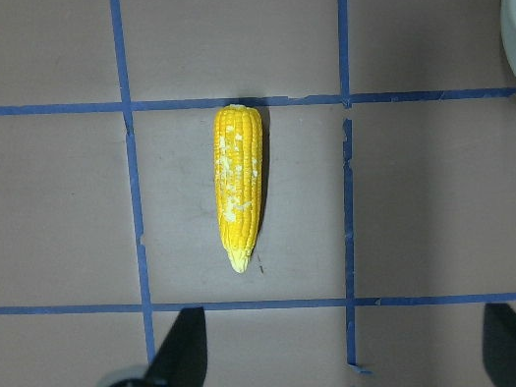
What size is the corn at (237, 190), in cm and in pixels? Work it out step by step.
Physical size ~ 18.3 cm
Endpoints: (237, 105), (237, 272)
Size in the image = 272 - 105 = 167 px
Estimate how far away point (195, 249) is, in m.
0.525
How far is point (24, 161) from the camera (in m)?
0.506
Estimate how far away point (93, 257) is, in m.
0.527
